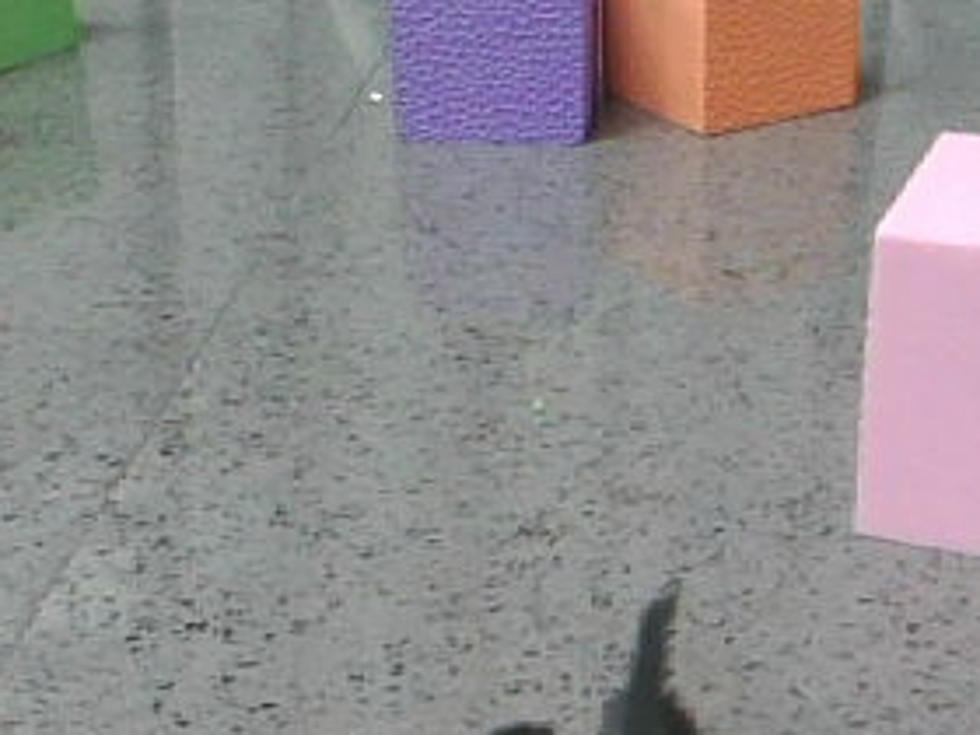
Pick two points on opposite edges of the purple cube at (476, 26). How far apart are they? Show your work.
Real size ≈ 6.2 cm
Endpoints: (393, 26), (596, 26)
Size in pixels = 596 − 393 = 203 px
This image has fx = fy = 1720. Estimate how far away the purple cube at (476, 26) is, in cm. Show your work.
Distance = focal length × real size ÷ size in pixels = 1720 × 6.2 ÷ 203 = 52.5 cm
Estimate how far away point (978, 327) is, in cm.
29.1
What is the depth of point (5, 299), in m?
0.43
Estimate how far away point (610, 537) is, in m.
0.32
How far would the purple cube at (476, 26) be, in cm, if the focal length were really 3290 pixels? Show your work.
Distance = focal length × real size ÷ size in pixels = 3290 × 6.2 ÷ 203 = 100.5 cm
